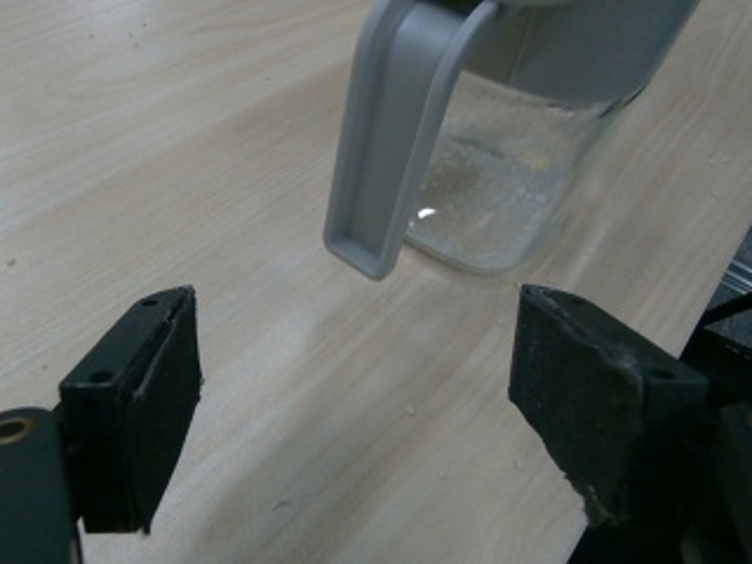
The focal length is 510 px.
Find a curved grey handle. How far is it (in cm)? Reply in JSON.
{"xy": [414, 41], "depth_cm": 10.6}
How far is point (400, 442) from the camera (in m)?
0.140
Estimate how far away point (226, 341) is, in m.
0.156
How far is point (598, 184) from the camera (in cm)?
21.7
